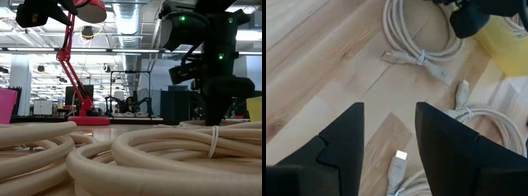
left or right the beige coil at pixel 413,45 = right
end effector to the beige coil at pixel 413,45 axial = 11.3 in
